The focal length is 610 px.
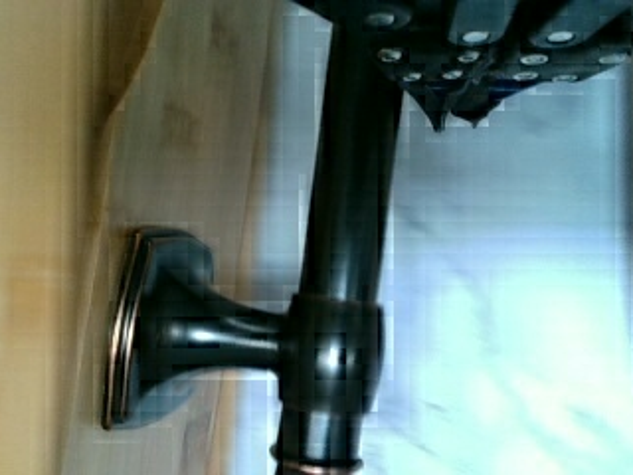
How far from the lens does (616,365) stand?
0.668 feet

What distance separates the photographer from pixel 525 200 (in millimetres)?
213

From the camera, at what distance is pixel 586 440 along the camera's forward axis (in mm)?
203

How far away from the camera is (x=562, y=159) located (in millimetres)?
211

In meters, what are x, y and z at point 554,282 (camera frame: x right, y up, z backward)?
(0.082, -0.015, -0.210)

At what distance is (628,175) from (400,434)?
120 mm

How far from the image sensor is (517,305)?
21.2 cm

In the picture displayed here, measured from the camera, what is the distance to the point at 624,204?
0.208 meters

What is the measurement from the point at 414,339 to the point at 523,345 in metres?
0.037

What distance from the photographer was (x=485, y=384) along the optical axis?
21.3 cm

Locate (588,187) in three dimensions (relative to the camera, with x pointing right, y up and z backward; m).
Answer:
(0.094, 0.017, -0.209)

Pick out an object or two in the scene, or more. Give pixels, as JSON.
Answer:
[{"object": "drawer", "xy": [0, 246]}]

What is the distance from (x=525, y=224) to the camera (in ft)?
0.697

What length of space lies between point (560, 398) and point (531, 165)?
81mm

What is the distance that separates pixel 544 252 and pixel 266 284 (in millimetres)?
102
